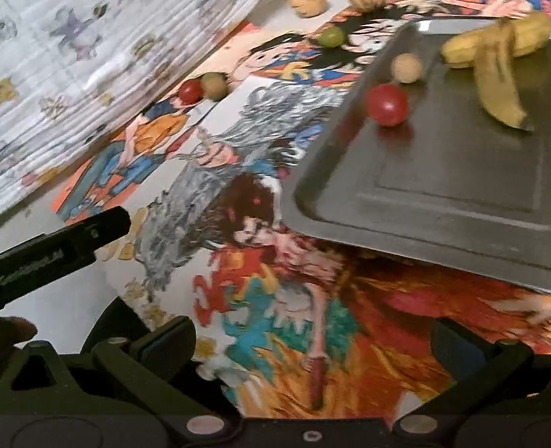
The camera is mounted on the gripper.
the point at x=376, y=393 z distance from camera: 0.15 meters
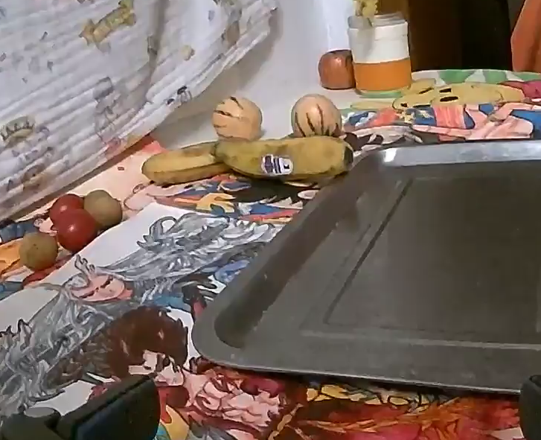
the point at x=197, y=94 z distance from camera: 0.66 meters
